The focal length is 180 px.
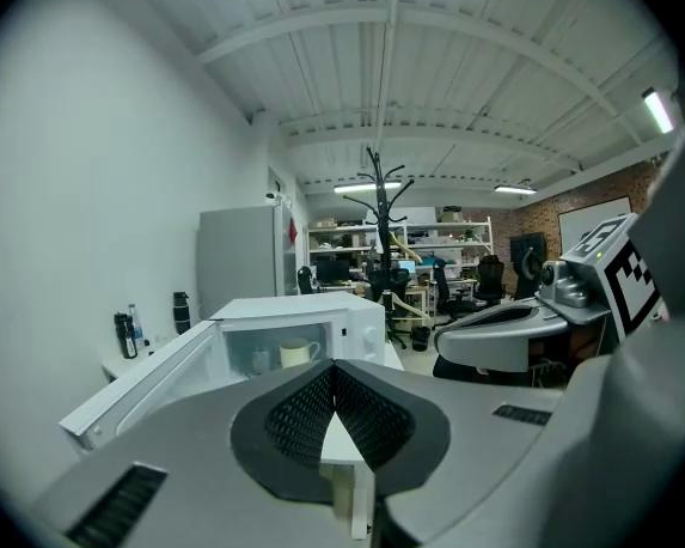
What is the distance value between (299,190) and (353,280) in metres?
2.13

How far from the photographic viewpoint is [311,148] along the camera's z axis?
242.1cm

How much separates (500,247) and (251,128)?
5733 millimetres

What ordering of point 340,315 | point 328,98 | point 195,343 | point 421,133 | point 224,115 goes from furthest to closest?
point 421,133 → point 328,98 → point 224,115 → point 340,315 → point 195,343

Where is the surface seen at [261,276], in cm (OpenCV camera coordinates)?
(-45.5, 1.9, 95.6)

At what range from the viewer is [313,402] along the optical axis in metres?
0.08

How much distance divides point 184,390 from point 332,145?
2.85m

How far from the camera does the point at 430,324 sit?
9.020 ft

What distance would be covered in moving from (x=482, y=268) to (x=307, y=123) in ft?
12.98

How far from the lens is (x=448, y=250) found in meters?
3.84

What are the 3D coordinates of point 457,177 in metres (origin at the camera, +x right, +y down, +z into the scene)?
(2.633, -2.158, 3.426)

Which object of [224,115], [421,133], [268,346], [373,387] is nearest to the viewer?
[373,387]

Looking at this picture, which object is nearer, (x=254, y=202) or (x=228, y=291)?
(x=228, y=291)

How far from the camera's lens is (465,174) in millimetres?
3188

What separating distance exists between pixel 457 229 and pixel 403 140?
2575mm

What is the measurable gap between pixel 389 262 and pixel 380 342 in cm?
51.7

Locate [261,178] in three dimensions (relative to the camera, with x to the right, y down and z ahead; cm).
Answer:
(-77.7, -91.4, 150.9)

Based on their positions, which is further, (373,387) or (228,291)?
(228,291)

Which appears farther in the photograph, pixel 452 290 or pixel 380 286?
pixel 452 290

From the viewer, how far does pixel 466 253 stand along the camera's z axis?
3.83 meters

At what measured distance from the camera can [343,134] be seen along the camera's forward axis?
2.02 metres

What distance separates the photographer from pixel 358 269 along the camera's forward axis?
3.52 meters

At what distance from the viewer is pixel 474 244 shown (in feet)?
11.36
